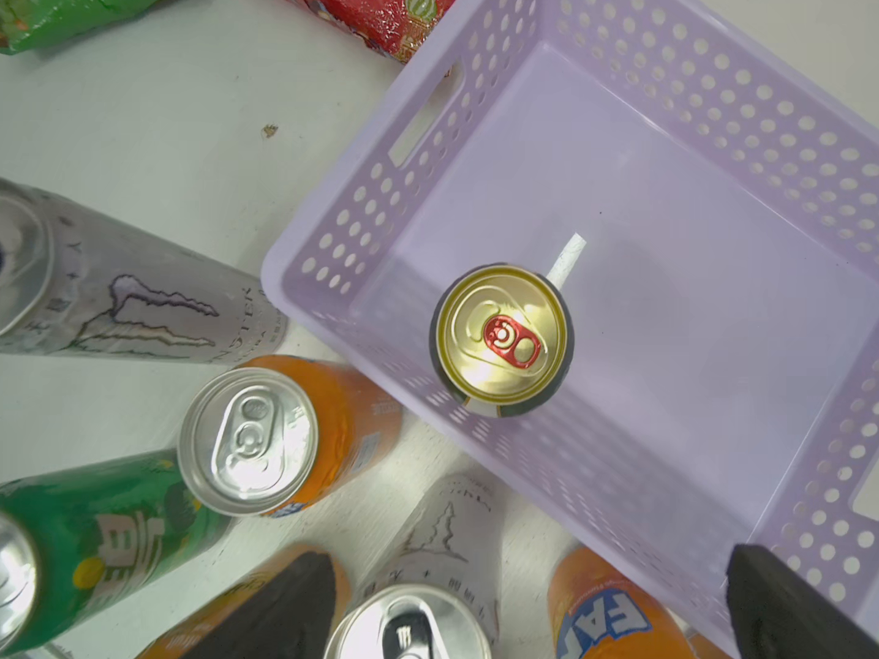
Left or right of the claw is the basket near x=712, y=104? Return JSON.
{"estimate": "right"}

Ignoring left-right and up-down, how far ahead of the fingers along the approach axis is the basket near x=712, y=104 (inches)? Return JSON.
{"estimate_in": 8.9}

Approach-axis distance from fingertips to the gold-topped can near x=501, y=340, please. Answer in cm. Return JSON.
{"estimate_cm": 9.3}

